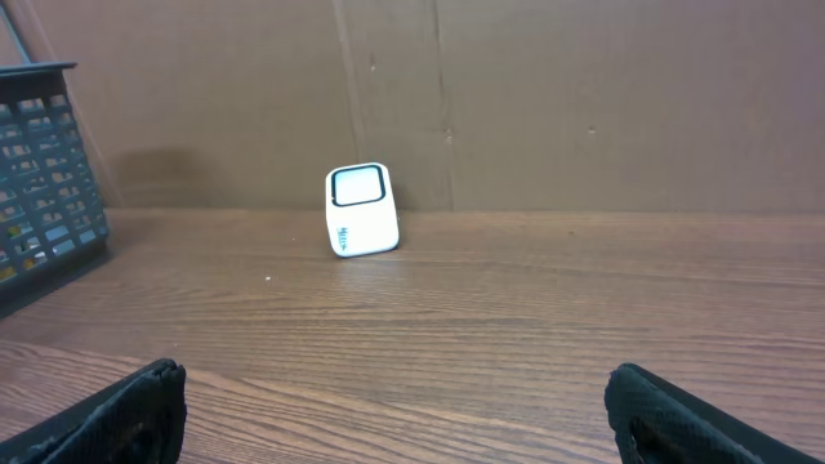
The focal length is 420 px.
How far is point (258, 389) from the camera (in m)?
0.35
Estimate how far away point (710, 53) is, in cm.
46.8
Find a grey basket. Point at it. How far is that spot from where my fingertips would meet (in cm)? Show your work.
Where the fingertips would meet: pixel (407, 383), depth ≈ 9.5 cm
Grey basket: pixel (53, 219), depth ≈ 55.3 cm
Forward = object depth - fingertip depth = 55.3 - 9.5 = 45.8 cm
Right of the fingertips ≈ -47.5 cm
Down from the fingertips ≈ -4.9 cm
Total distance = √(forward² + right² + down²) = √(45.8² + (-47.5)² + (-4.9)²) = 66.2 cm
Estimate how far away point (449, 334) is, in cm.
39.1
